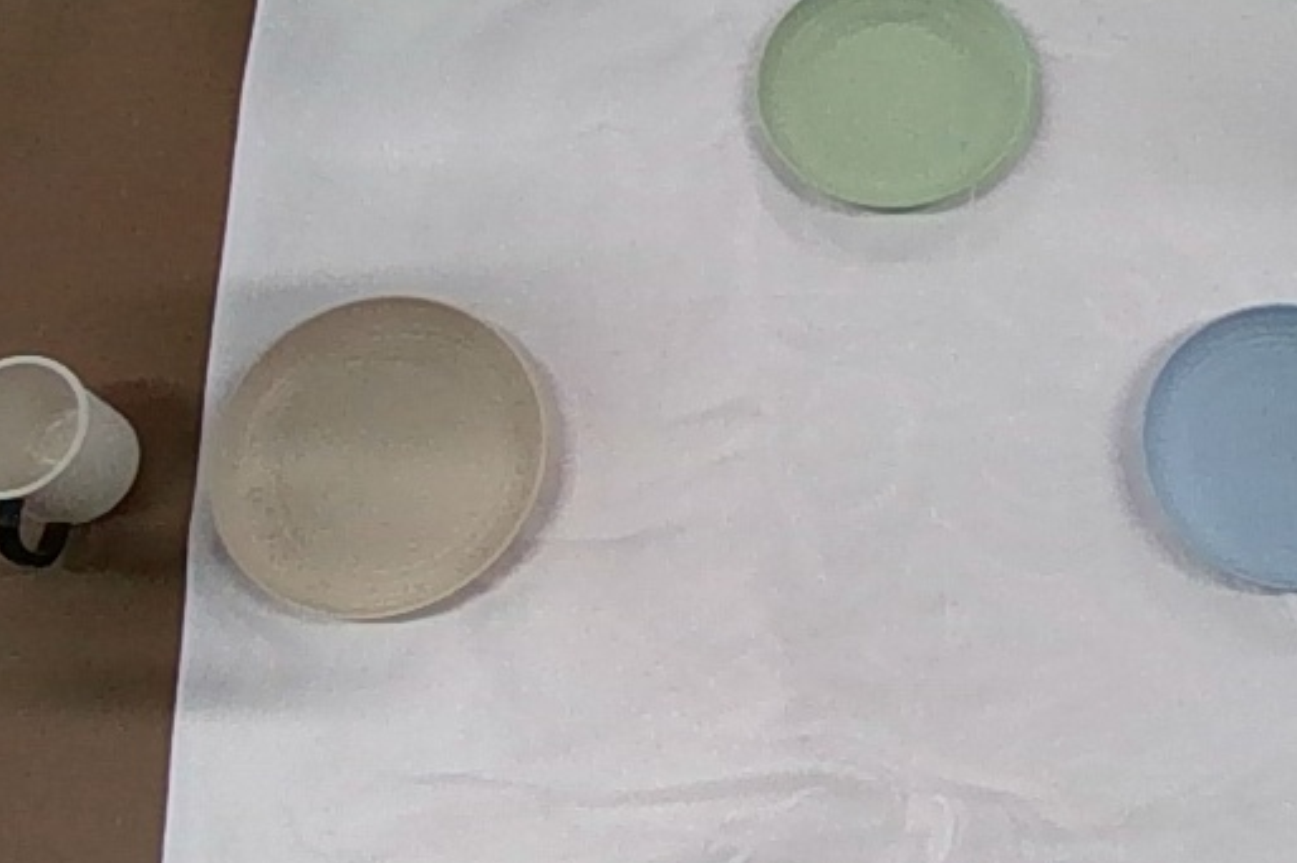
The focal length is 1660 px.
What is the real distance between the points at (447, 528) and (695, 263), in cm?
24.7
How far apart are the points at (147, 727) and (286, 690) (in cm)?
9.3
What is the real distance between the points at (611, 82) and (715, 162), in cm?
10.3
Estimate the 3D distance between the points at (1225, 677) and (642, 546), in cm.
38.7
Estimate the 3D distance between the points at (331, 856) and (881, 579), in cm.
38.1
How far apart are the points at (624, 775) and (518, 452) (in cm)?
22.9
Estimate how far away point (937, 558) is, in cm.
109.3
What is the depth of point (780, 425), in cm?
112.7
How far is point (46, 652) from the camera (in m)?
1.089
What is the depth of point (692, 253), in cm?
116.6
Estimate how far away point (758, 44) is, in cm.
121.8
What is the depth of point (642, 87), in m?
1.221
